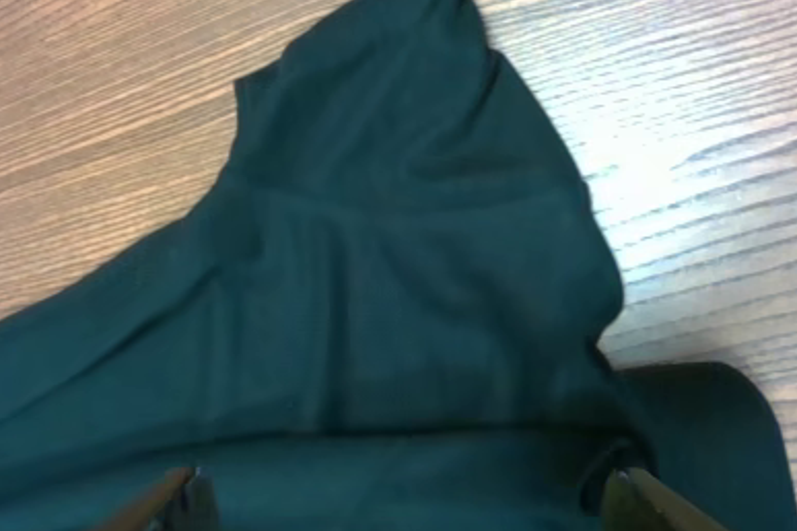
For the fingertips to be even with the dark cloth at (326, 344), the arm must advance 246 millimetres.
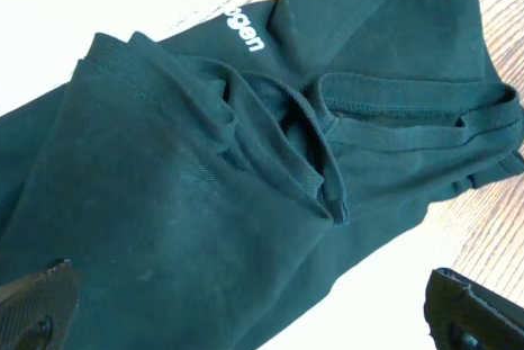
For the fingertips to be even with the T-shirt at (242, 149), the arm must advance 91 millimetres.
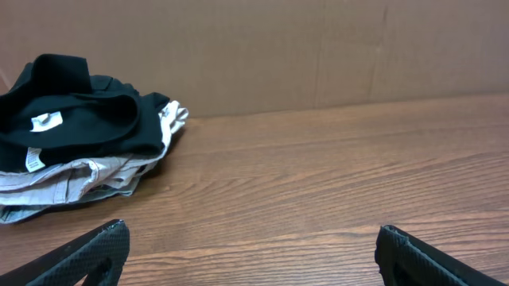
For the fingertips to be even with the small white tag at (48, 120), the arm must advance 203 millimetres.
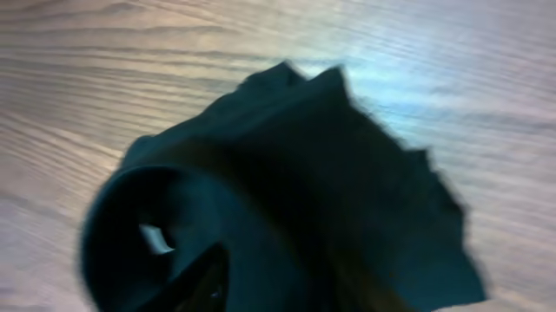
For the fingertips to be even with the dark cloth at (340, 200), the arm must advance 87 millimetres.
